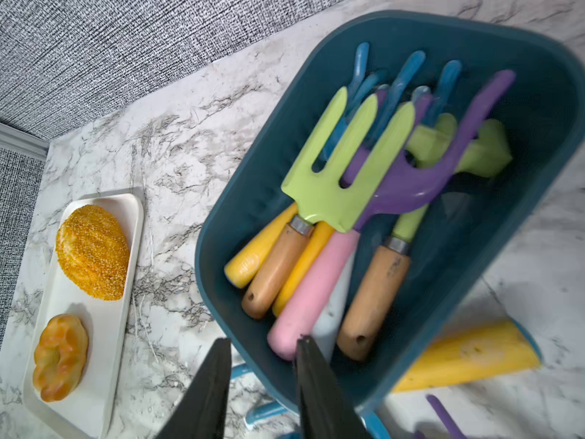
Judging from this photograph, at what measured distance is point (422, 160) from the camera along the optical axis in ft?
0.589

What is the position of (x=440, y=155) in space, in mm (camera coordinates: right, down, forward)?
(95, -39, 172)

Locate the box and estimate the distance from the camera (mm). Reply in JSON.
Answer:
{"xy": [546, 95], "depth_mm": 151}

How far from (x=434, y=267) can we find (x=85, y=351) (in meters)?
0.422

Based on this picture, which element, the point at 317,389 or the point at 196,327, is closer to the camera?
the point at 317,389

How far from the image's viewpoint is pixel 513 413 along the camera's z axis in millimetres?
170

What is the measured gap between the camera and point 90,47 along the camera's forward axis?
317mm

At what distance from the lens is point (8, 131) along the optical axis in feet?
1.512

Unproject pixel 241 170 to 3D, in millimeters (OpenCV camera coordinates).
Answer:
(-43, -38, 197)

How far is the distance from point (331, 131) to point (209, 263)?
0.458 feet

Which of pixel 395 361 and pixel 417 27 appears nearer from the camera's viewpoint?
pixel 395 361

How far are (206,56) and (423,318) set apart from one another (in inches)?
14.72

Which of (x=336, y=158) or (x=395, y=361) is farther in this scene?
(x=336, y=158)

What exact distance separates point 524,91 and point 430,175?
0.067 m

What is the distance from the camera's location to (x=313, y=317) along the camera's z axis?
0.178m

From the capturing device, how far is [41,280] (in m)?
0.402

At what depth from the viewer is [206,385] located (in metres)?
0.068

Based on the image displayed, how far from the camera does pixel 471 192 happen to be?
7.64 inches
